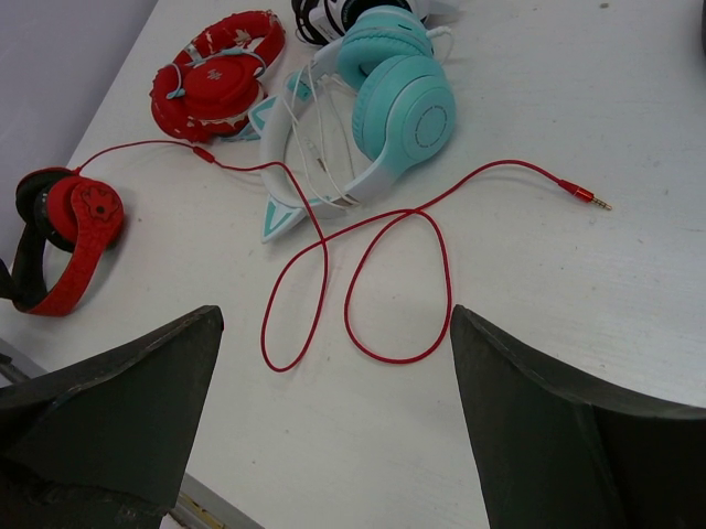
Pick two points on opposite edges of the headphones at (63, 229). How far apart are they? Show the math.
Actual span ≈ 16.7 cm
Opposite edges: (45, 314), (76, 175)
Span in the image = √((76 - 45)² + (314 - 175)²) = 142 px
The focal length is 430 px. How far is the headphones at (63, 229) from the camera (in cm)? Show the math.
Distance = focal length · actual span / span in the image = 430 · 16.7 / 142 = 50.6 cm
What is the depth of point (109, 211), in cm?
50.9
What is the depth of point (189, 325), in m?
0.120
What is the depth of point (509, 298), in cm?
30.3
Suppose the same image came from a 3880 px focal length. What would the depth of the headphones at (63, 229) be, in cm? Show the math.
Distance = focal length · actual span / span in the image = 3880 · 16.7 / 142 = 456.3 cm
